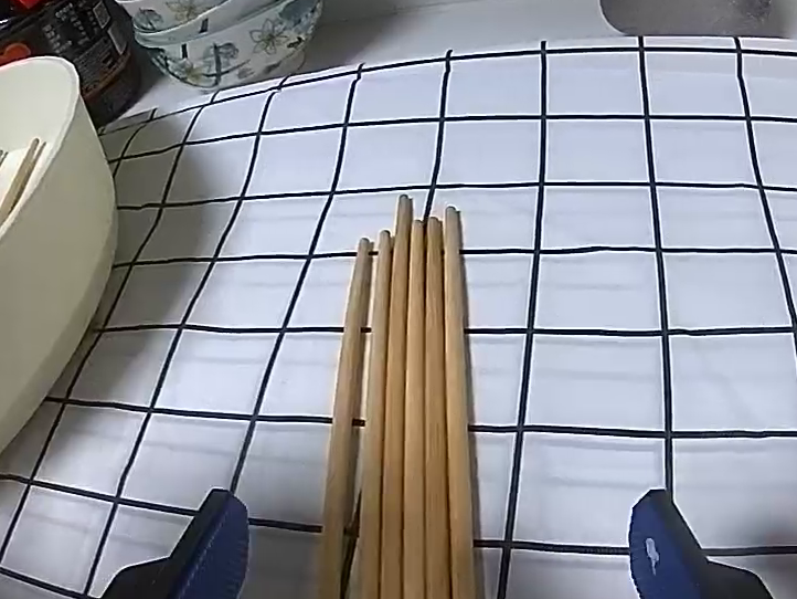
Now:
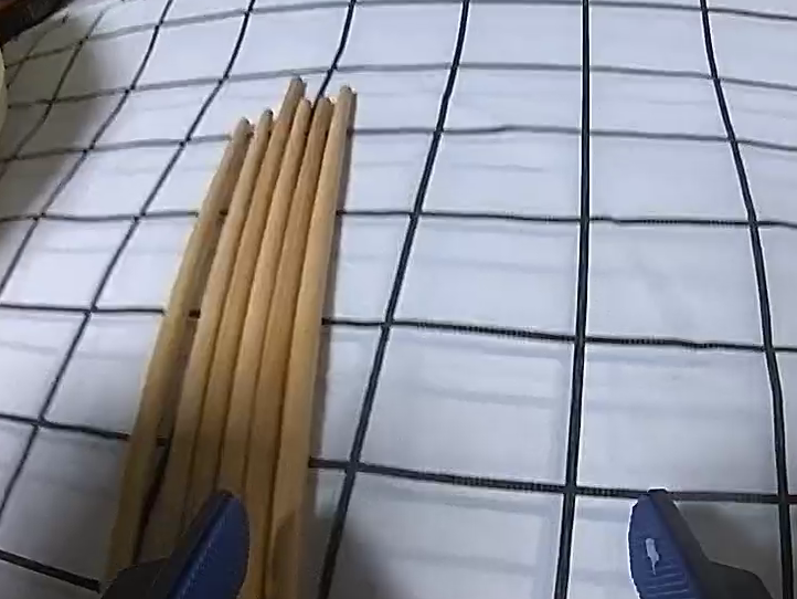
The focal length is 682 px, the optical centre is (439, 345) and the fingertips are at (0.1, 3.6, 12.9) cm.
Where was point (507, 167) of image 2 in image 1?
[597, 285]
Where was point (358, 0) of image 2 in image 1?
[446, 116]
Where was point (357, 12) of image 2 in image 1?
[447, 128]
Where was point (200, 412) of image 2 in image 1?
[379, 506]
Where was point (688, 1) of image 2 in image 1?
[734, 111]
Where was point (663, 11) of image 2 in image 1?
[714, 122]
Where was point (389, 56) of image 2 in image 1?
[482, 174]
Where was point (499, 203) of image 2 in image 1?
[595, 320]
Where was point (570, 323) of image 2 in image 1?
[660, 422]
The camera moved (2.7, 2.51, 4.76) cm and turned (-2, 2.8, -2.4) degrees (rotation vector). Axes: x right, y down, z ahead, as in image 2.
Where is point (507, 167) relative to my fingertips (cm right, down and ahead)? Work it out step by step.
Match in image 1: (597, 285)
Lens distortion: small
Without the rotation = (597, 285) rotated by (2, -2.8, 2.4) degrees = (566, 268)
Shift in y = 268 - 167 = 101 px
Pixels from centre = 268 - 345 = -77 px
Depth = (focal length × move down - pixels from centre × move ahead) / shift = (682 × 2.51 - (-77) × 4.76) / 101 = (1711.82 - (-366.52)) / 101 = 2078.34 / 101 = 20.6 cm
Right of the camera = (x - centre x) × depth / focal length = (507 - 439) × 20.6 / 682 = 2.1 cm
Down from the camera = (y - centre y) × depth / focal length = (167 - 345) × 20.6 / 682 = -5.4 cm
From the fingertips = (right, down, depth) - fingertips = (2.1, -5.4, 20.6) - (0.1, 3.6, 12.9) = (2.0, -9.0, 7.7) cm
Between the fingers? no
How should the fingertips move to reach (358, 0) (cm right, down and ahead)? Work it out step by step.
Match in image 1: (446, 116)
Lens distortion: too large to triangulate
Estimated depth ≈ 25.4 cm
Right of the camera ≈ -3.4 cm
Down from the camera ≈ -14.2 cm
From the fingertips = (right, down, depth) - fingertips = (-3.4, -14.2, 25.4) - (0.1, 3.6, 12.9) = (-3.5, -17.8, 12.5) cm
Between the fingers? no
